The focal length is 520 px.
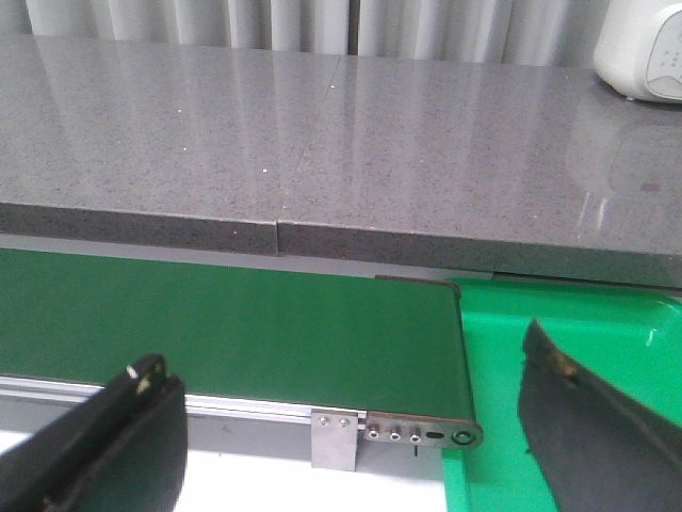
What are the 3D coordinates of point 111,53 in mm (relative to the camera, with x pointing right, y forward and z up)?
(-430, 1007, 361)

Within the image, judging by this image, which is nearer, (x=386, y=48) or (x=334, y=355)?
(x=334, y=355)

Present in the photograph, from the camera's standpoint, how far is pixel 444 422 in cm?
36.7

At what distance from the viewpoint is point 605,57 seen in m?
0.87

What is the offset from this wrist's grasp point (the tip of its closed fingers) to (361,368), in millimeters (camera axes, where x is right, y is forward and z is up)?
(16, 288, -64)

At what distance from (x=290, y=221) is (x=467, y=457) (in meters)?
0.27

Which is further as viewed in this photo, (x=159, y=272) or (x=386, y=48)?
(x=386, y=48)

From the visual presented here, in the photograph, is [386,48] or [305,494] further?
[386,48]

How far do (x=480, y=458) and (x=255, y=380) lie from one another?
0.19m

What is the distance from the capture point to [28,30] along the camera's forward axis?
111.5cm

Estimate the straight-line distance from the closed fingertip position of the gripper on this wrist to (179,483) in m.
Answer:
0.05

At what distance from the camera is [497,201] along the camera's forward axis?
574mm

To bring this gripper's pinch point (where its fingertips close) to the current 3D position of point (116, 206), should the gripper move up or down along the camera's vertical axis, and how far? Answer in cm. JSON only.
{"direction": "up", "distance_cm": 7.0}

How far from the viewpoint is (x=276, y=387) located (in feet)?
1.27

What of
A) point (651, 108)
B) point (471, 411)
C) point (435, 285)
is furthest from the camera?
point (651, 108)

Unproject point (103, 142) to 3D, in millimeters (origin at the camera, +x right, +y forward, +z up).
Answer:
(-297, 672, 129)

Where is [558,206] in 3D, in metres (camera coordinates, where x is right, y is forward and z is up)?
(0.238, 0.568, 0.040)

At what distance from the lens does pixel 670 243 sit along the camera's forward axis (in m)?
0.51

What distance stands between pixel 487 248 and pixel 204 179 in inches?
12.57

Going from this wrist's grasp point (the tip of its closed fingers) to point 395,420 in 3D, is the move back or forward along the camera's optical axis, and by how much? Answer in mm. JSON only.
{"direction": "forward", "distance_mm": 251}

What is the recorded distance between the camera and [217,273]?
49.0 cm

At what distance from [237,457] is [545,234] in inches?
13.81

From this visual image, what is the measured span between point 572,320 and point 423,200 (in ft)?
0.65

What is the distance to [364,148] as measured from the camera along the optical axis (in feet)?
2.23

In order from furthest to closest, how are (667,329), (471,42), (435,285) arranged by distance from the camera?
1. (471,42)
2. (667,329)
3. (435,285)

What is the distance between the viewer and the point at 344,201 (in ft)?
1.86

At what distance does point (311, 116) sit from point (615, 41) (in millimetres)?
499
